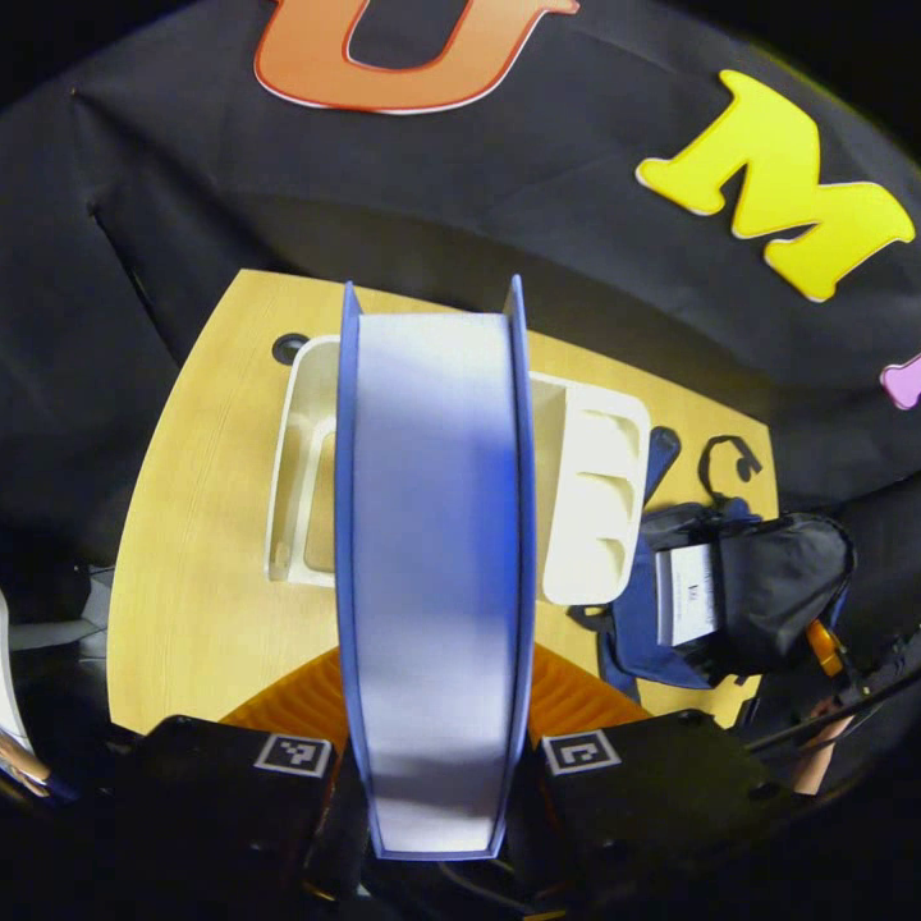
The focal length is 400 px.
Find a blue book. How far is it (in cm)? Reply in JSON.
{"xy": [435, 576], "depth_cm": 9.1}
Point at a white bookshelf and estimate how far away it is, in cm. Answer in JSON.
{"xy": [596, 499], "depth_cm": 38.3}
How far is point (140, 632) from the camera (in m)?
0.368
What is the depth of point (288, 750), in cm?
6.1
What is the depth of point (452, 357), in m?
0.101
